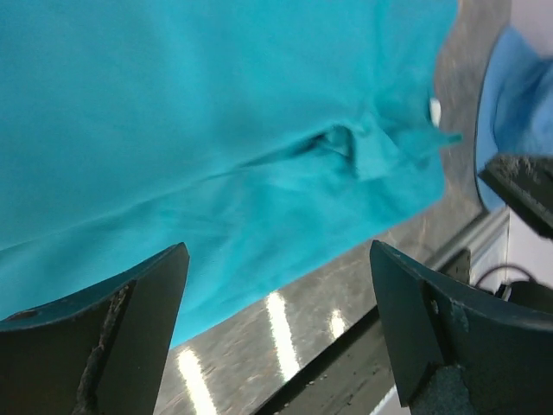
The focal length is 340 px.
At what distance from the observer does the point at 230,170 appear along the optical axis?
0.206m

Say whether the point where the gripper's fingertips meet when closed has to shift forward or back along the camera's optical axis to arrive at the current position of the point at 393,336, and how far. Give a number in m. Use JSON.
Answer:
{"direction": "back", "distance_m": 0.033}

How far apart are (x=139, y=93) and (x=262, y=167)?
8.5 cm

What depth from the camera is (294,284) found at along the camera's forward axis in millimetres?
284

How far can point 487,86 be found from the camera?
483 mm

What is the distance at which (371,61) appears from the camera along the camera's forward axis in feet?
0.870

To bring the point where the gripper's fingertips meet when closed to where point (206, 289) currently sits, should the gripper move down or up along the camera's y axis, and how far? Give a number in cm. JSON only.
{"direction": "down", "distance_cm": 3.2}

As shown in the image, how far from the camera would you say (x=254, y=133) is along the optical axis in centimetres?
21.0

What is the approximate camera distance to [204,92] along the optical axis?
0.634 ft

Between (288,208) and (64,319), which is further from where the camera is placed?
(288,208)

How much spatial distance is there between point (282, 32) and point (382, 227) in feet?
0.653

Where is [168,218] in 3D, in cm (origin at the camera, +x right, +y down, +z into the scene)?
(-6.5, 0.5, 19.4)

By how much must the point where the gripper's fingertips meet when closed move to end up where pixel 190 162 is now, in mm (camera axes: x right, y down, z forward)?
(-49, -44, 39)

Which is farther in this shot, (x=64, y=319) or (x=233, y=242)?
(x=233, y=242)

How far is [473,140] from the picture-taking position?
48.5cm

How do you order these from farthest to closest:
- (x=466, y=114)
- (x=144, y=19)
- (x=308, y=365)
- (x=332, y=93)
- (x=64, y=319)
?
(x=466, y=114)
(x=308, y=365)
(x=332, y=93)
(x=144, y=19)
(x=64, y=319)

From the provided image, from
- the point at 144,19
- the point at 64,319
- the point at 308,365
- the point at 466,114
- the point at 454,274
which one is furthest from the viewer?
the point at 454,274

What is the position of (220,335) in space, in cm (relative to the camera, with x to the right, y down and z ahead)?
(-4.3, 9.0, 24.2)

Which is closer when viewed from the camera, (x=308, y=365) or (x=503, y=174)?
(x=503, y=174)

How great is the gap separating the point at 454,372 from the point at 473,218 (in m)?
0.530

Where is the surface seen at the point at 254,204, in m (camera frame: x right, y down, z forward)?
(-0.018, -0.003, 0.232)

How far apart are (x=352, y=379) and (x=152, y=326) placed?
1.055 feet

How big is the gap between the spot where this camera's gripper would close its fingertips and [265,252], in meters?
0.098

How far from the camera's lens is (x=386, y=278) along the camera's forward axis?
4.84 inches

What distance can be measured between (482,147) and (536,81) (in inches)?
4.40

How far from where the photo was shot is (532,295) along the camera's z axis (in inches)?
14.80

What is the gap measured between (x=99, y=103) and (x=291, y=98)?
0.117 meters
